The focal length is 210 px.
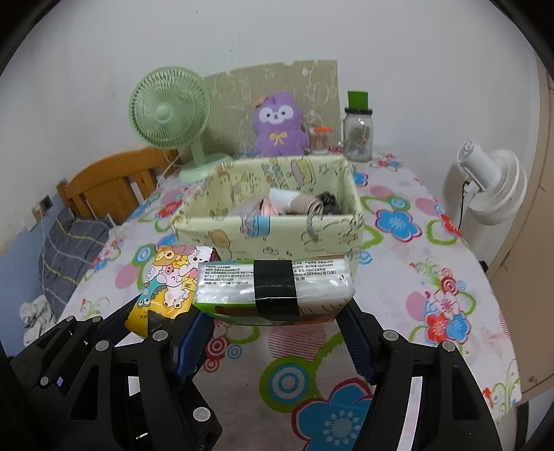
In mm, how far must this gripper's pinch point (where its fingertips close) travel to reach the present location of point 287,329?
95

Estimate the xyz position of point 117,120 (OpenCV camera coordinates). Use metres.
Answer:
(-0.614, -0.458, 0.567)

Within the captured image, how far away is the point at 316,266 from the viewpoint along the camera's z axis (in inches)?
3.63

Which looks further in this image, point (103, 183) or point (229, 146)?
point (103, 183)

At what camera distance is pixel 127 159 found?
25.66 inches

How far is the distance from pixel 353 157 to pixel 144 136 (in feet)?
1.767

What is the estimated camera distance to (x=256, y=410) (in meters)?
0.142

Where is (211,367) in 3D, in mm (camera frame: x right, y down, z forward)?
(-64, 129, 179)

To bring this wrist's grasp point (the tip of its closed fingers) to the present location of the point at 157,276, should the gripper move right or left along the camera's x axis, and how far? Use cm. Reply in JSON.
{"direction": "left", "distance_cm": 8.0}

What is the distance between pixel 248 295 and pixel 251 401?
137 mm

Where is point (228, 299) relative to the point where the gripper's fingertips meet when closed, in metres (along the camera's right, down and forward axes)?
(-0.021, -0.010, -0.041)

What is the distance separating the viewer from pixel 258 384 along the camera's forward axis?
0.162 meters

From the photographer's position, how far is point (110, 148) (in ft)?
2.116

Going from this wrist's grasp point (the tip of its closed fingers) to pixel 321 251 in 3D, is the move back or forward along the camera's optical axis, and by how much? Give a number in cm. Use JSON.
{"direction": "forward", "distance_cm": 6.7}

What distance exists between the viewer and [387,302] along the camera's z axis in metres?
0.206

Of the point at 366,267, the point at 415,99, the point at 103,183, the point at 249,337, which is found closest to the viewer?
the point at 249,337

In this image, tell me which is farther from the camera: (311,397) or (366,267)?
(366,267)

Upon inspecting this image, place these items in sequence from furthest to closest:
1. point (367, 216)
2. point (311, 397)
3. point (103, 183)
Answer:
point (103, 183) → point (367, 216) → point (311, 397)

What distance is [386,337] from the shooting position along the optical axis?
7.0 centimetres

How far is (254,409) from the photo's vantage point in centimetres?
14.3

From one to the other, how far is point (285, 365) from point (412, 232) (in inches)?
10.35

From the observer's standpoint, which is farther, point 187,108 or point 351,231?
point 187,108

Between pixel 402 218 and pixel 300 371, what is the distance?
0.282 meters

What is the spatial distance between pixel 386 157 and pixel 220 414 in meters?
0.650

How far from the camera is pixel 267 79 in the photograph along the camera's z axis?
49.8 cm

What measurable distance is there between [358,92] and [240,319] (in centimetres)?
52.4

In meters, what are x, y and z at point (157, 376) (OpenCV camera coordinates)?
(-0.038, 0.045, 0.051)
